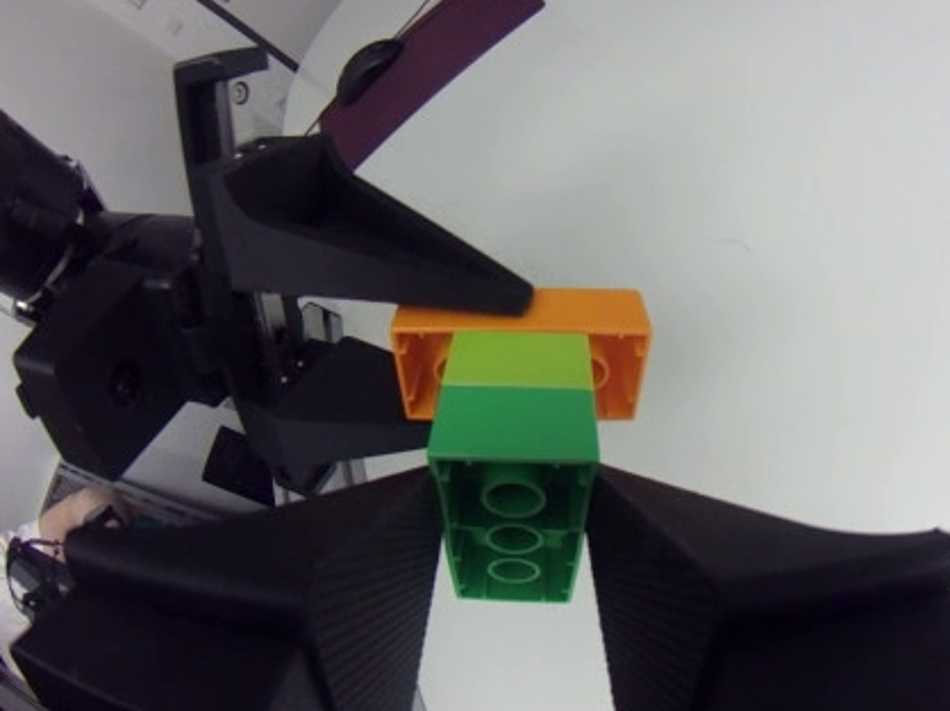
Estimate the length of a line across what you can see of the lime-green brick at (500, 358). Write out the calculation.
Real size ≈ 3.2 cm
Edge pixels: (449, 357), (590, 362)
Apparent size = sqrt((590 - 449)^2 + (362 - 357)^2) = 141 px
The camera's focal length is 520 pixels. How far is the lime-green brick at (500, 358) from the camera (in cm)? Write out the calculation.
Depth = focal length * real size / apparent size = 520 * 3.2 / 141 = 11.8 cm
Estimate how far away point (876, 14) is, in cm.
26.7
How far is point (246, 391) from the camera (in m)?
0.15
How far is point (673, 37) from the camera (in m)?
0.37
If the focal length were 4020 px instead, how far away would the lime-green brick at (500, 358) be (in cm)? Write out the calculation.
Depth = focal length * real size / apparent size = 4020 * 3.2 / 141 = 91.2 cm
